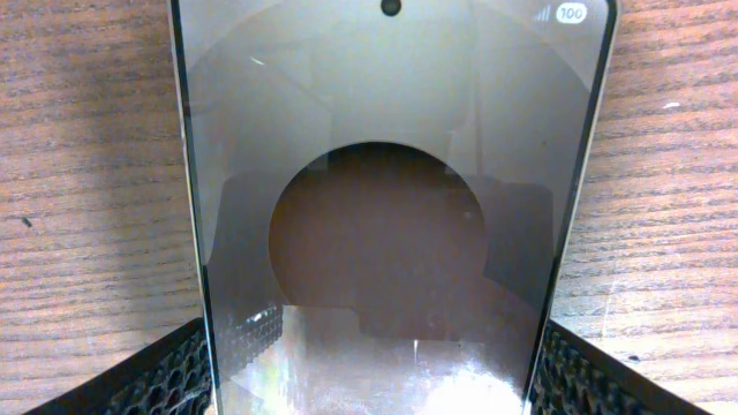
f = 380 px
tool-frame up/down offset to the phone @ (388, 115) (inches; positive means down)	-2
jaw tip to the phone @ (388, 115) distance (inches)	2
